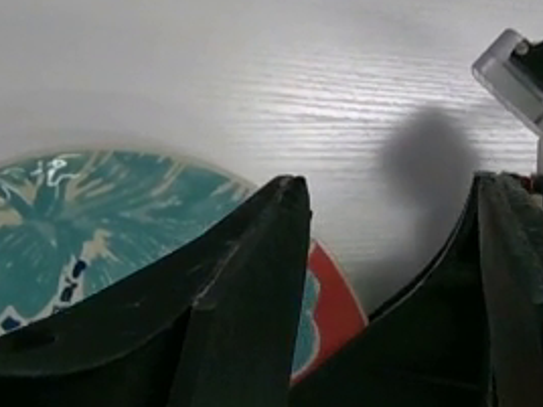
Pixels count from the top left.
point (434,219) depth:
36.9 cm
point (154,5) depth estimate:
36.7 cm
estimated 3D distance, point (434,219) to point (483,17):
11.0 cm
